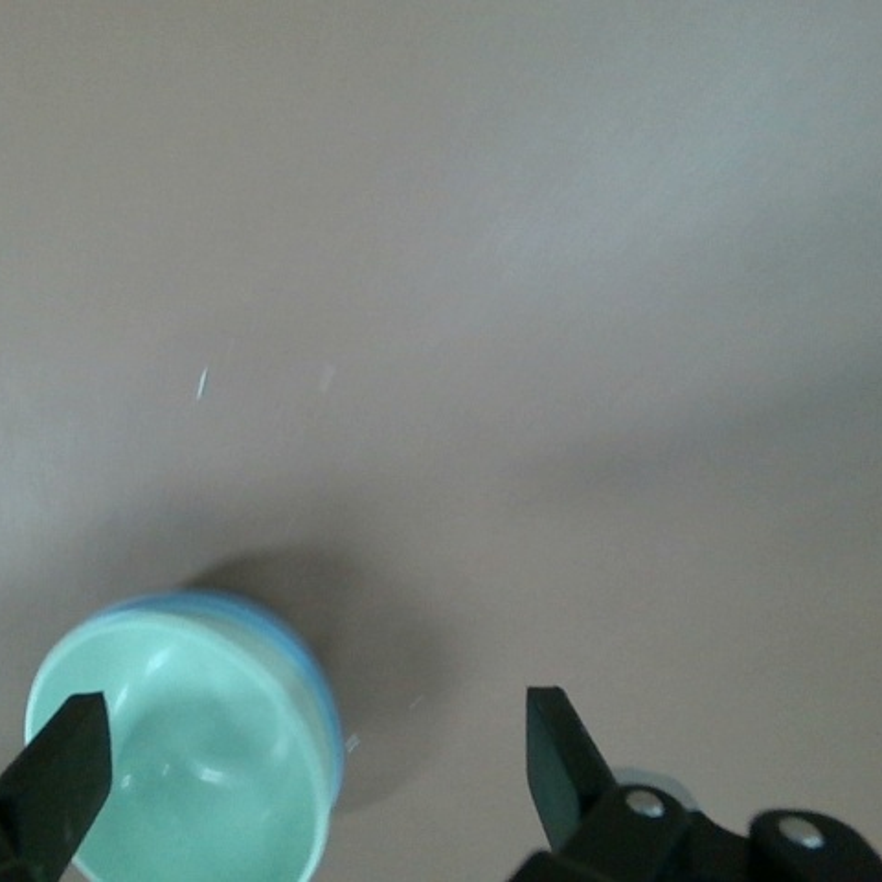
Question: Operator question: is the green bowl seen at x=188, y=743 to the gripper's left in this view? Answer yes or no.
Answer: Yes

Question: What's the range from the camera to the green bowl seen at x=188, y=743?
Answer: Roughly 277 millimeters

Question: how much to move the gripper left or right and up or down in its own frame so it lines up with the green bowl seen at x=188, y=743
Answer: Left 58 millimeters / down 70 millimeters

